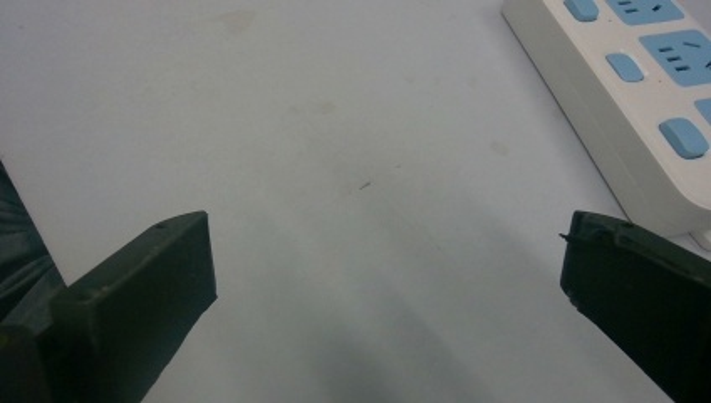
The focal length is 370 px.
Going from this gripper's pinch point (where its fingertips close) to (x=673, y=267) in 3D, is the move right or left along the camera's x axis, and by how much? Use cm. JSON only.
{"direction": "right", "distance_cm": 5.0}

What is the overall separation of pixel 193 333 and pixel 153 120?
109mm

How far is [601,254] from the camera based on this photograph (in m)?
0.080

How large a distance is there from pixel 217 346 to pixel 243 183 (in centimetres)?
7.0

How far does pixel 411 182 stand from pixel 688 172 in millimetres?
107

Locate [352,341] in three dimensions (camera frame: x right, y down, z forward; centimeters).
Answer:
(0.0, 5.2, 13.5)

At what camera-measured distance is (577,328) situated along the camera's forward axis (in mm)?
140

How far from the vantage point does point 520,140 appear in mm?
182

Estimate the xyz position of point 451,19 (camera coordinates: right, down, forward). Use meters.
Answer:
(0.061, -0.113, 0.224)

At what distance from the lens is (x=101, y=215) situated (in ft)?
0.514

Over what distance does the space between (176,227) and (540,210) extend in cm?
14.9

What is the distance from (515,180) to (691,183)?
2.46 inches

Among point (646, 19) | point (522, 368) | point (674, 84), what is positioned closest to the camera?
point (522, 368)

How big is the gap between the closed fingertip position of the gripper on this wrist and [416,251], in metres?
0.046

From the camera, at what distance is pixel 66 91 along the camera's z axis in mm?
189

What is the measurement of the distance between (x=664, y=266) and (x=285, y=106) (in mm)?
164

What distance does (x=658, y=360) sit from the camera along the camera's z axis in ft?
0.232

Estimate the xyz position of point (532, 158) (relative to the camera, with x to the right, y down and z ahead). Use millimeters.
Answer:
(87, -21, 177)

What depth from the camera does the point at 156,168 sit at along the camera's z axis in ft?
0.553

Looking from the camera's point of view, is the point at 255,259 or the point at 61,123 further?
the point at 61,123

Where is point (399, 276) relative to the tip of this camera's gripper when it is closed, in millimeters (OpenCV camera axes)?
(10, 22, 35)

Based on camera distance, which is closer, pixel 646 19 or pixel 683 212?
pixel 683 212

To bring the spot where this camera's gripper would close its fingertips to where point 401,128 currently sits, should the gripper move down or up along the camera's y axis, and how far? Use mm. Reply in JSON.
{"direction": "up", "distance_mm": 45}

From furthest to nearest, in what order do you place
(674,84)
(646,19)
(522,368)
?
(646,19), (674,84), (522,368)

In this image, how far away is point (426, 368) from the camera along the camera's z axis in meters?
0.132

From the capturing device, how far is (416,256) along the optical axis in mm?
152

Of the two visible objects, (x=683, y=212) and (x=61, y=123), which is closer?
(x=683, y=212)
